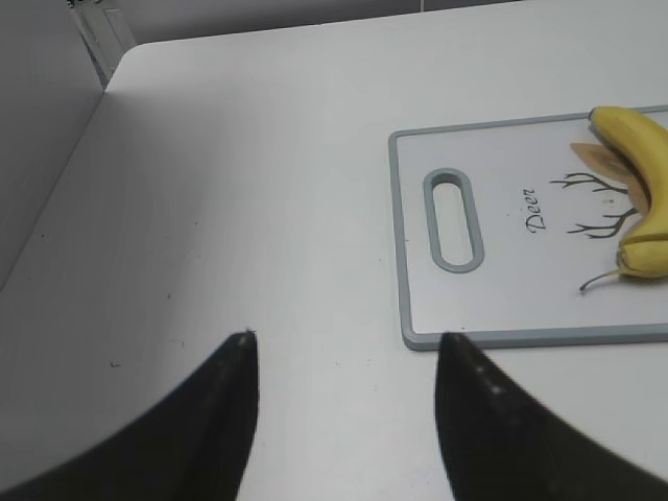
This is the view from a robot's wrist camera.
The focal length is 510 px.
<question>How far should you strafe to line up with the cutting board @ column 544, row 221?
(1) right: 16.0 centimetres
(2) left: 16.0 centimetres</question>
<answer>1</answer>
